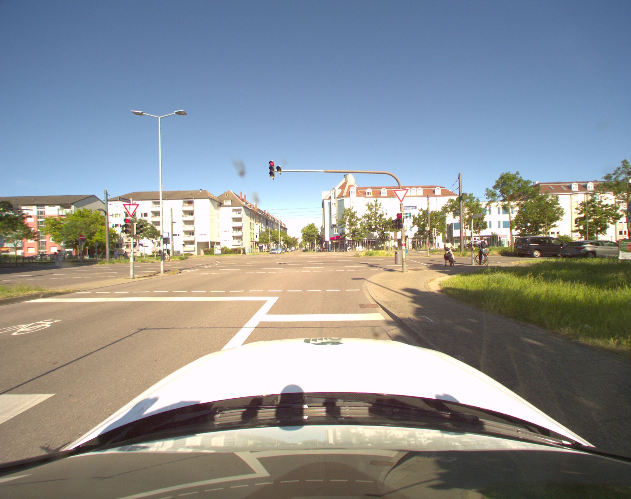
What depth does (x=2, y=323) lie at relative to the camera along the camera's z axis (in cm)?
504

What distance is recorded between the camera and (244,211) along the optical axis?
230 ft

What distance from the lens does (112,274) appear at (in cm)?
1582

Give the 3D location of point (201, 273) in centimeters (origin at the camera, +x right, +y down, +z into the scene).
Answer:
(-728, 158, 1456)

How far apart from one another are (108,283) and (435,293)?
45.4 feet

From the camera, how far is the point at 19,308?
6.38 meters

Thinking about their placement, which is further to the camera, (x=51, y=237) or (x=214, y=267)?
(x=51, y=237)

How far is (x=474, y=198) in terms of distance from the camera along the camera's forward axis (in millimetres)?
32892

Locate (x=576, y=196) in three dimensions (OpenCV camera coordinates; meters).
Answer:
(62.87, -12.58, 57.96)

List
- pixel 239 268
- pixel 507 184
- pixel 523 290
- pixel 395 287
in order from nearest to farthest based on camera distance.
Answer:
pixel 523 290 → pixel 395 287 → pixel 239 268 → pixel 507 184

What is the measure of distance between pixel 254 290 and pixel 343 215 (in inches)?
1787

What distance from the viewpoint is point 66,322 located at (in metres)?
5.06

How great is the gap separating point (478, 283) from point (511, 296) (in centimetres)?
266

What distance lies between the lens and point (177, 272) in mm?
15025

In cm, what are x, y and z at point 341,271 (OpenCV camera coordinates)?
(132, 138, 1425)

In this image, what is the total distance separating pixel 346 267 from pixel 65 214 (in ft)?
246

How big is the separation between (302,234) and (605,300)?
249 feet

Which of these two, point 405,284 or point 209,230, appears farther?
point 209,230

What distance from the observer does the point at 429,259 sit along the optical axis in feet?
69.6

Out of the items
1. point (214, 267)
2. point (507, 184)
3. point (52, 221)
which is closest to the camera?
point (214, 267)

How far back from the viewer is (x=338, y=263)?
2001 cm

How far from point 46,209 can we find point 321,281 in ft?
289

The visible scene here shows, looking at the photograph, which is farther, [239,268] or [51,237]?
[51,237]
